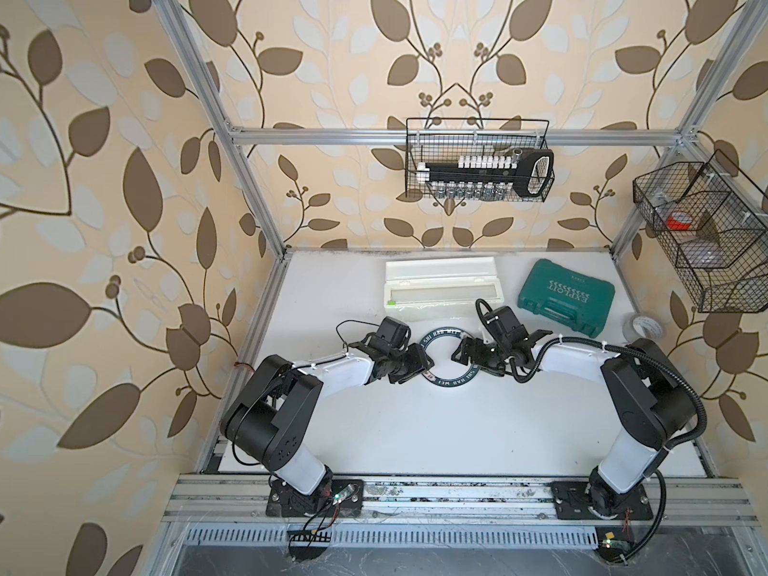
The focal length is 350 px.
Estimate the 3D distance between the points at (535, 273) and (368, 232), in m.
0.571
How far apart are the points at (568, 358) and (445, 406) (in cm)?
38.0
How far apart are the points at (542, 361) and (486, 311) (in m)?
0.240
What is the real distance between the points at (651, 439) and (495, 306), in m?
0.552
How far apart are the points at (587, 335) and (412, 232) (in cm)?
64.1
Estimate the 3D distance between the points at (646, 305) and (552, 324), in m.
0.358
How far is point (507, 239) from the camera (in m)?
1.232
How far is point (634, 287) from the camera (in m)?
1.181
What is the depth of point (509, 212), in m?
1.145
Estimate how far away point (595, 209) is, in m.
1.138
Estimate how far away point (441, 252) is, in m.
1.247
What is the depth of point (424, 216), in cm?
115.5
